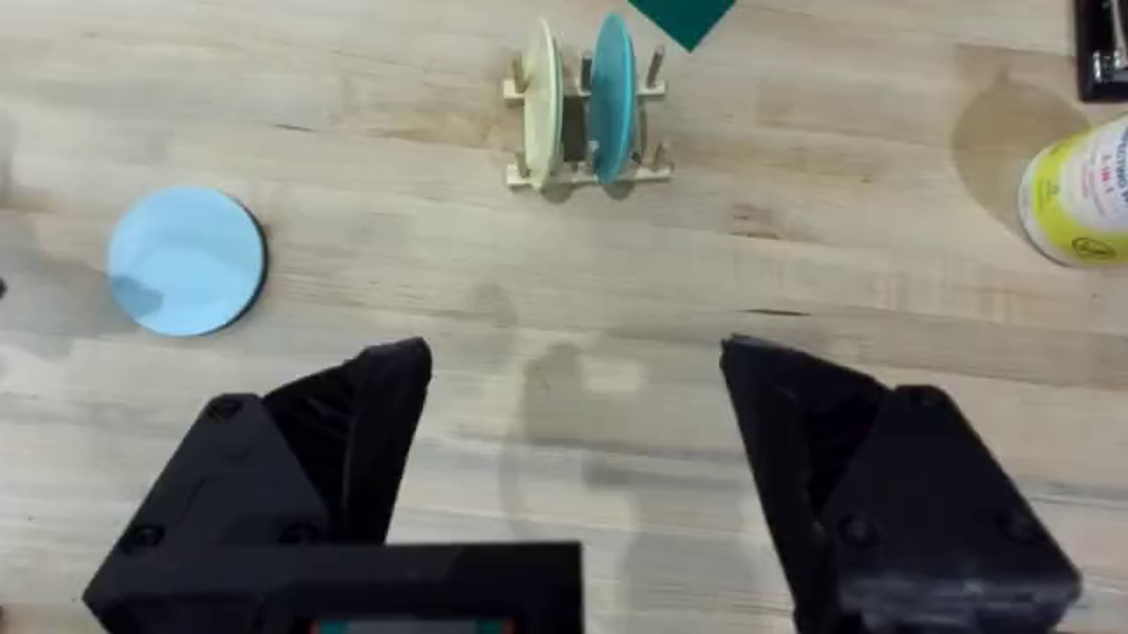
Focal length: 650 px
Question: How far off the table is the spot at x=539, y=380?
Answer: 0.000 meters.

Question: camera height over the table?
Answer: 0.501 meters.

